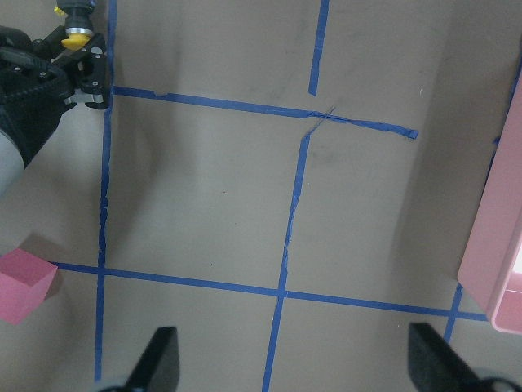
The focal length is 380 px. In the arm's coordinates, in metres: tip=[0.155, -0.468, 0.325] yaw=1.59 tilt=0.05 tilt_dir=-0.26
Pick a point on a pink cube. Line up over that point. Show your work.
Pink cube: at (26, 275)
Going straight down, the gripper lands at: (276, 200)
Offset right in the image ≈ -0.315 m
Offset up in the image ≈ -0.086 m
Image right, in the arm's axes = (cos(yaw), sin(yaw)) = (cos(1.59), sin(1.59)) = (-0.019, 1.000)
Image up, in the arm's axes = (-sin(yaw), cos(yaw)) = (-1.000, -0.019)
Move = offset right × image right + offset up × image up = -0.315 × (-0.019, 1.000) + (-0.086) × (-1.000, -0.019) = (0.092, -0.313) m
Target = tip + move = (0.155, -0.468) + (0.092, -0.313) = (0.247, -0.781) m
Length of the move = √(0.092² + (-0.313)²) = 0.326 m
Lined up to begin with (within 0.02 m)? 0.326 ≥ 0.02, so no
